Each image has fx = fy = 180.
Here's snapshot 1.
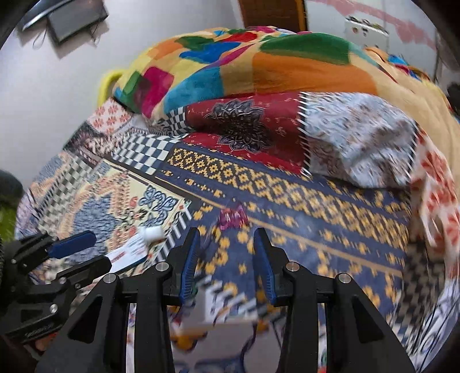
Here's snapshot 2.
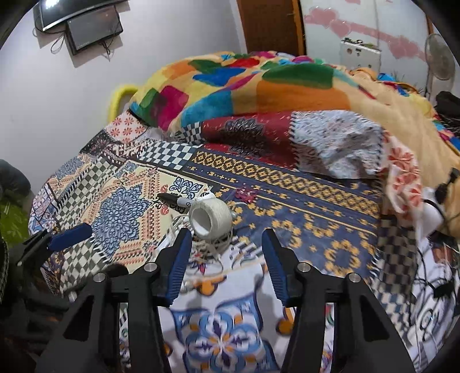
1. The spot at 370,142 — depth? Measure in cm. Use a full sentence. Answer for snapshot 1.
The spot at 370,142 sits 15.2 centimetres from the camera.
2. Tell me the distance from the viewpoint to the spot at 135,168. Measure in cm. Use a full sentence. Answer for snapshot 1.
Relative to the camera, the spot at 135,168 sits at a depth of 22.6 centimetres.
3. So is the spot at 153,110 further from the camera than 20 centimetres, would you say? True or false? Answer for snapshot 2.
true
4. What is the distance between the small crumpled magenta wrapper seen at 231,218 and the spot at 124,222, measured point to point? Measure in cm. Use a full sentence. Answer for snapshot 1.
The Euclidean distance from the small crumpled magenta wrapper seen at 231,218 to the spot at 124,222 measures 12.6 centimetres.
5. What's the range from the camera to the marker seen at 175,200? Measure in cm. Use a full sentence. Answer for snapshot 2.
The camera depth at the marker seen at 175,200 is 23.1 centimetres.
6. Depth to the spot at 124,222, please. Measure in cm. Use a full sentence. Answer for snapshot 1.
The depth of the spot at 124,222 is 18.1 centimetres.
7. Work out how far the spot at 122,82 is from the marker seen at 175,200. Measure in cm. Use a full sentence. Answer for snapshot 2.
Taking depth into account, the spot at 122,82 and the marker seen at 175,200 are 129.2 centimetres apart.
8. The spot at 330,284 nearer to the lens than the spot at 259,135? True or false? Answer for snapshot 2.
true
